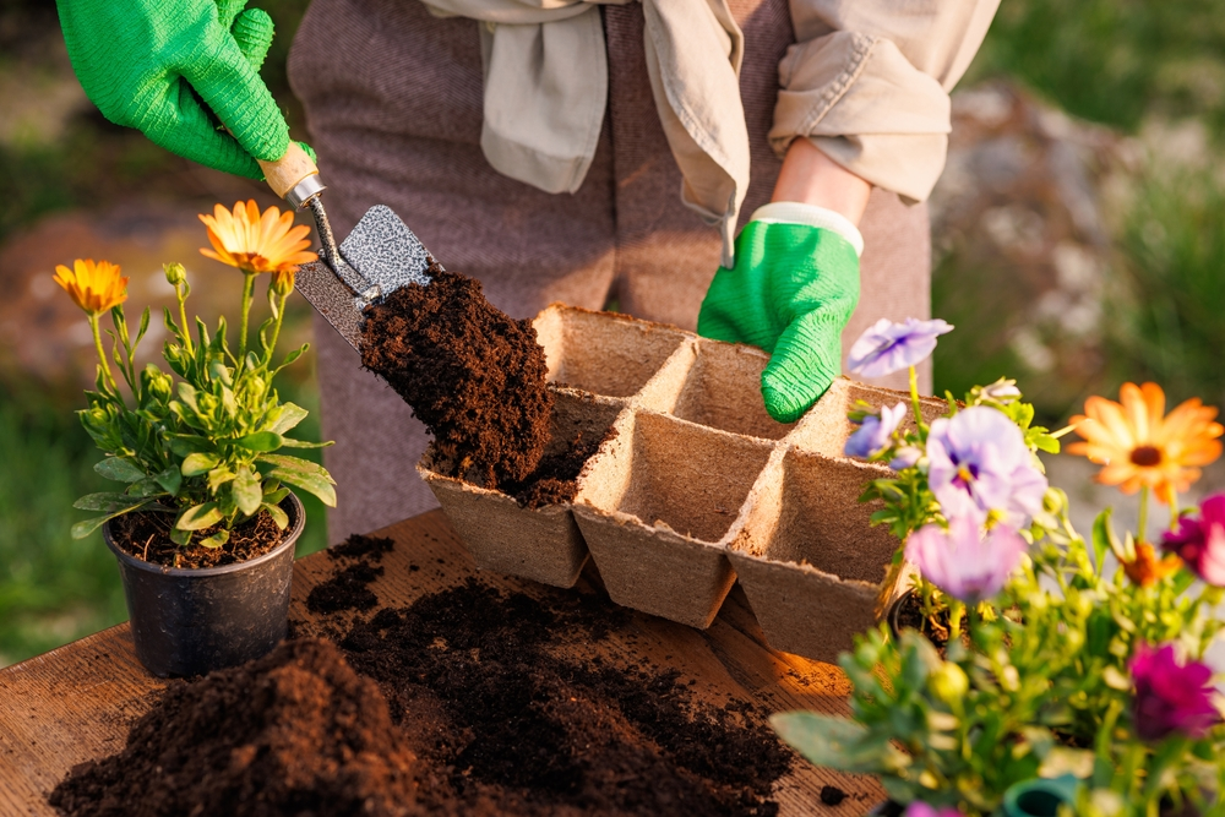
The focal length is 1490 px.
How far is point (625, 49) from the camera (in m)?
0.935
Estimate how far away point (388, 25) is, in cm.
97.7
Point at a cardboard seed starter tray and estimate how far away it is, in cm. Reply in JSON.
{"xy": [693, 488], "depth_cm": 82.0}
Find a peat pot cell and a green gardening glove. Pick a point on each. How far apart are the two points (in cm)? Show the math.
Peat pot cell: pixel (668, 513), depth ≈ 83.7 cm
Green gardening glove: pixel (788, 300), depth ≈ 87.5 cm
Offset in the image plane ≈ 14.2 cm
Depth offset = 87.5 - 83.7 = 3.8 cm
Total distance = sqrt(offset in the image plane^2 + depth offset^2) = sqrt(14.2^2 + 3.8^2) = 14.7 cm
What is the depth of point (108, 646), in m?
0.769
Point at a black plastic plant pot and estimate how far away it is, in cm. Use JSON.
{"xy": [210, 606], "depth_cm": 72.5}
